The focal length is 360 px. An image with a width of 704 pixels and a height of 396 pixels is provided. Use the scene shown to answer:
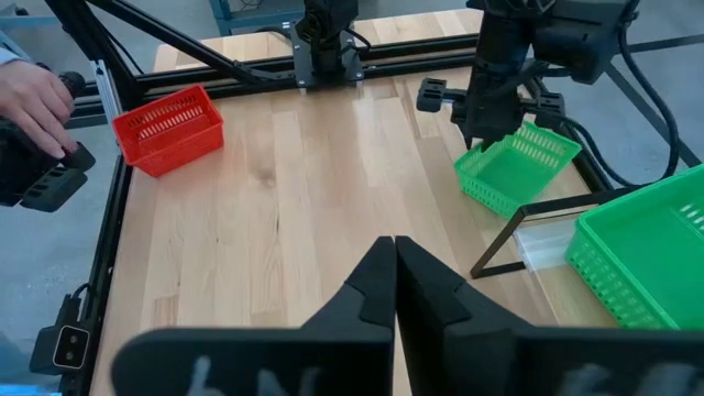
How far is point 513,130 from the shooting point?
16.78 inches

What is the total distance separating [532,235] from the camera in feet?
1.149

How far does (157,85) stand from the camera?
2.225ft

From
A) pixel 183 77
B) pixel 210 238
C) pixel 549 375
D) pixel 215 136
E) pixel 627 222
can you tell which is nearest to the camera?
pixel 549 375

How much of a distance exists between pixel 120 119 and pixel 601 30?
0.657 meters

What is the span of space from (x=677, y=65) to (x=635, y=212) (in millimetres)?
2512

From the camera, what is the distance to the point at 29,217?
1547 mm

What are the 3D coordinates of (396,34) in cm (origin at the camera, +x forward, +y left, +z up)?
(76.6, -9.9, 35.2)

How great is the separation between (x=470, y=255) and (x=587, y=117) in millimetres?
1732

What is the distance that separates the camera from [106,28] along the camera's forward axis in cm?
56.7

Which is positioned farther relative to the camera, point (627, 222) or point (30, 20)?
point (30, 20)

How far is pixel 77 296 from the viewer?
453 mm

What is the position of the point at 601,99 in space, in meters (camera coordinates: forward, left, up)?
(1.863, -1.333, 0.516)

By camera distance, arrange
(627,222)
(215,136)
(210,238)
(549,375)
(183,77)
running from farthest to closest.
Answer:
(183,77)
(215,136)
(210,238)
(627,222)
(549,375)

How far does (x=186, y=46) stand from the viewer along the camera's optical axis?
1.907 ft

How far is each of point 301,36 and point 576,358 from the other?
66.8 cm

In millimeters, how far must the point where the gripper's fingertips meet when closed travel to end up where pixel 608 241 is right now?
319

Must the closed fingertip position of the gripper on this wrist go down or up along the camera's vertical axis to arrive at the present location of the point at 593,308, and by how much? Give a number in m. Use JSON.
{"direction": "down", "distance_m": 0.080}

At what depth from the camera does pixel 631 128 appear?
1754 millimetres

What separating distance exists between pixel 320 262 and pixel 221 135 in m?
0.278

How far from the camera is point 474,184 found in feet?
1.682

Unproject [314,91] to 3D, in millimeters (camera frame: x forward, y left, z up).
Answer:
(680, 71, 201)

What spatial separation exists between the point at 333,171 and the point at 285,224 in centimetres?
12.1

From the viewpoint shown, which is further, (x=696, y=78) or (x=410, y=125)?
(x=696, y=78)

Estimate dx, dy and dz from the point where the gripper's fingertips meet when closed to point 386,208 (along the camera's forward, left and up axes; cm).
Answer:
(43.2, -4.4, 0.0)

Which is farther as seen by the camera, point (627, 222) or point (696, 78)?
point (696, 78)

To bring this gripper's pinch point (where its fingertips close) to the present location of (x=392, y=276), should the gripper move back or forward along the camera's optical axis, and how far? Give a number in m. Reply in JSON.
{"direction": "back", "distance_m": 0.032}
